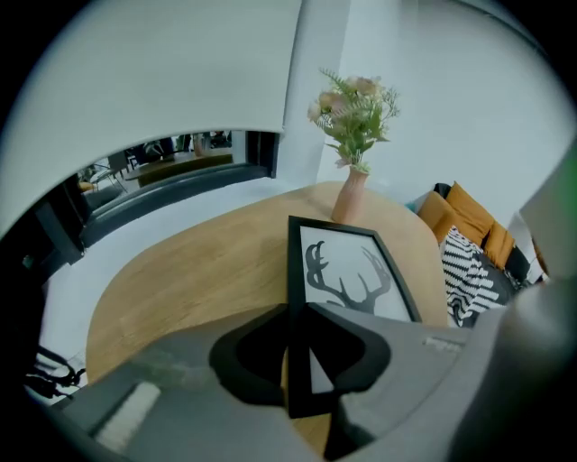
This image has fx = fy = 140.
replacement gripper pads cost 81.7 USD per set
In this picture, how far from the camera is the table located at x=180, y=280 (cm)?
15.9

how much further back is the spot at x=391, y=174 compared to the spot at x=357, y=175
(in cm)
78.7

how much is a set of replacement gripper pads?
81.7 USD

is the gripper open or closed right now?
looks mostly closed

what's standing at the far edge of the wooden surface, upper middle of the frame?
pink vase with flowers

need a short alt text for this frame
Gripper over a framed antler picture

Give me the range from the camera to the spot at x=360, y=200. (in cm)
27.7

